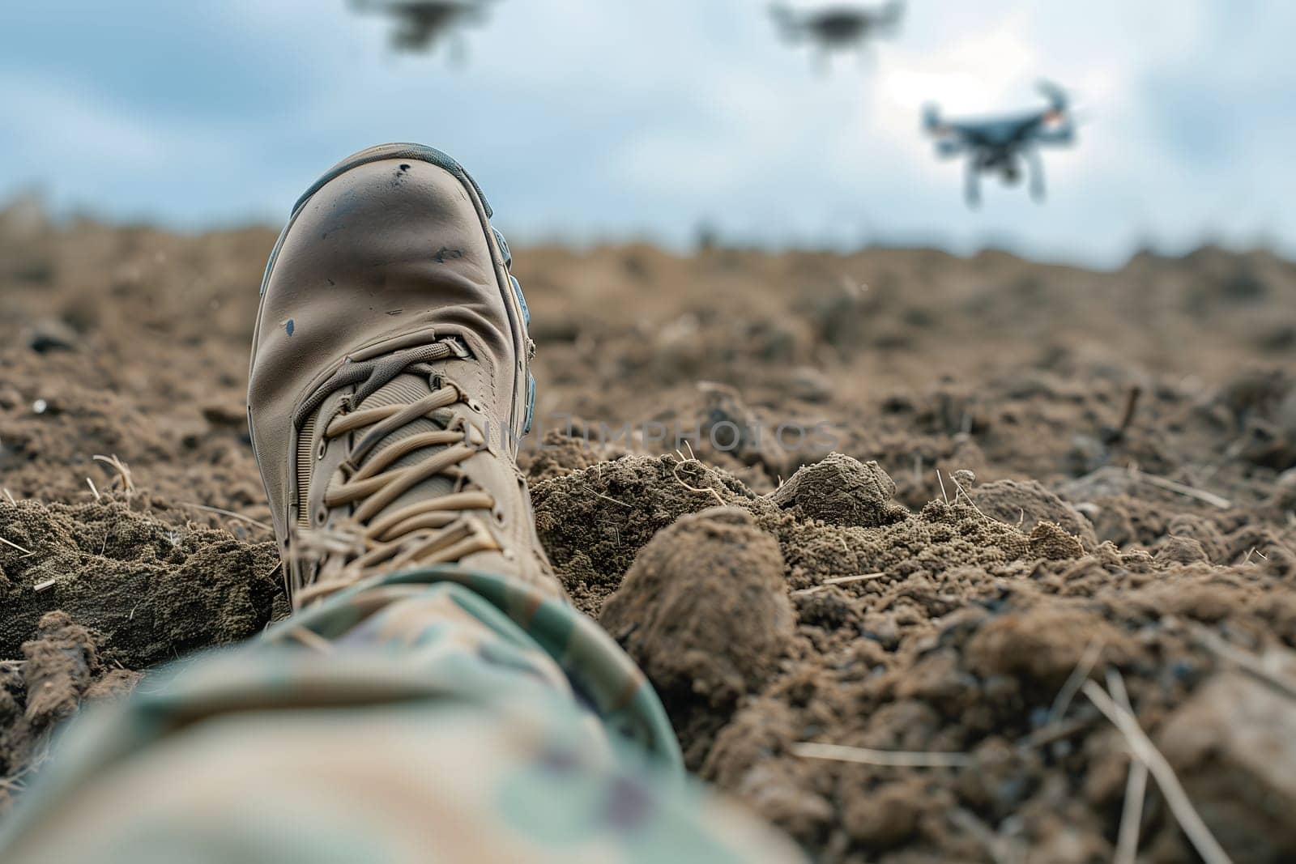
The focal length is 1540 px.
true distance the hiking boot located at column 392, row 381 to the dirt clod located at column 705, row 615: 0.24 m.
depth reading for the dirt clod located at column 705, row 615: 0.55 m.
the hiking boot camera range: 0.72 m.
line length point column 441, row 299 to point column 687, row 488: 0.18 m.
point column 353, row 395 camera distance: 0.72 m.
camera depth of point column 441, row 299: 0.80 m.
